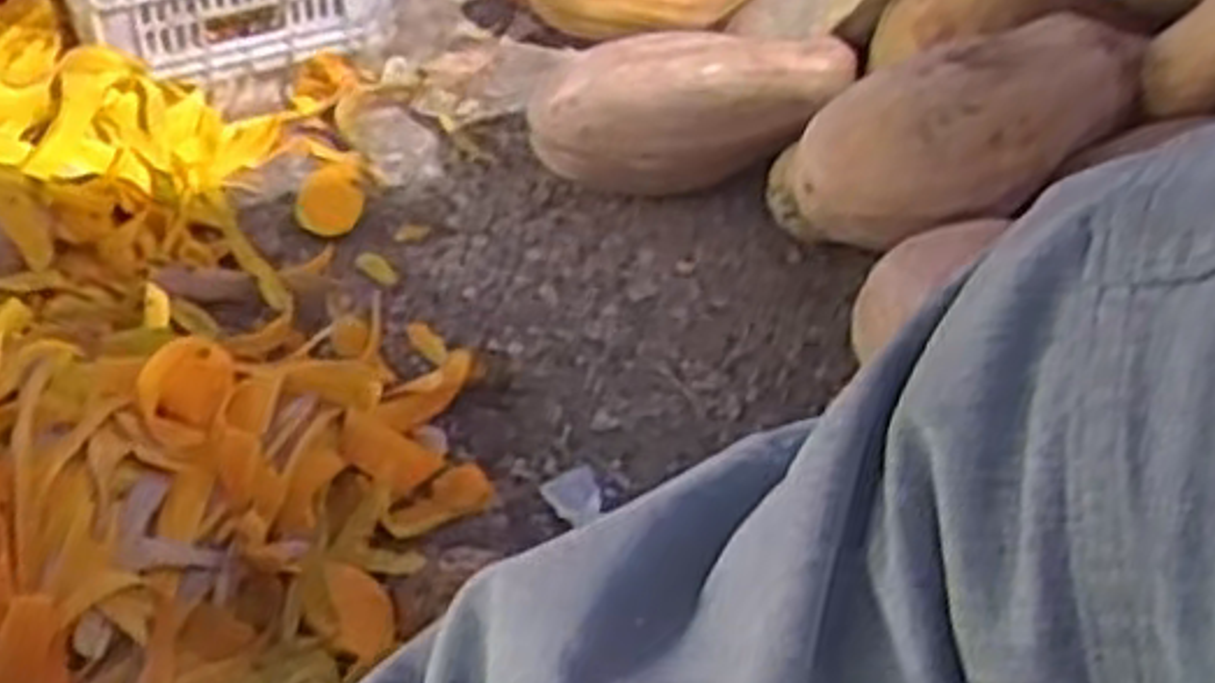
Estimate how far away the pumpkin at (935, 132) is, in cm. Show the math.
Endpoints: (768, 190), (1138, 81)
Physical size: about 28.8 cm
Apparent size = sqrt((1138 - 768)^2 + (190 - 81)^2) = 386 px
Focal length: about 1530 px
Distance from the camera = focal length * physical size / apparent size = 1530 * 28.8 / 386 = 114.2 cm
